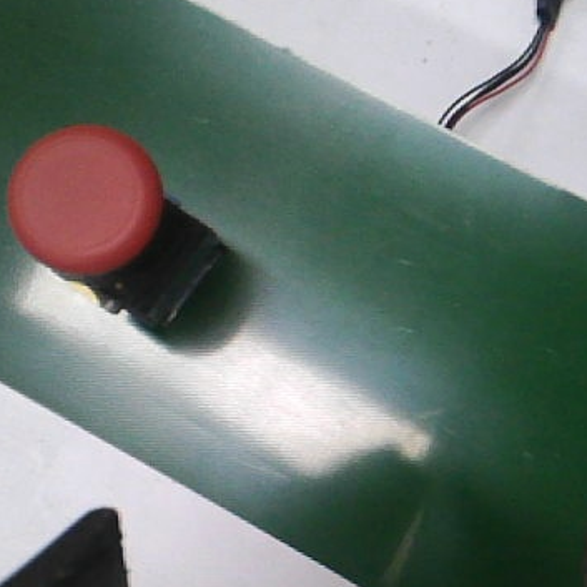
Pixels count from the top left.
From the camera's view, can you rule out the red button @ (85, 195) being to the right of the black connector @ (547, 2)? -> yes
If a scanner bar swept this photo starting at its right side, which would it pass over later, the red button @ (85, 195) or the black connector @ (547, 2)? -> the red button
To drag a selection box from the center of the black connector @ (547, 2) to the center of the red button @ (85, 195) in top-origin pixel coordinates, would the y displacement be negative or positive? -> positive
With +z pointing forward from the camera, does the black connector @ (547, 2) have the greater z coordinate compared with the red button @ (85, 195)? -> yes
Would a camera move just long enough to touch the red button @ (85, 195) be too short to touch the black connector @ (547, 2)? -> yes
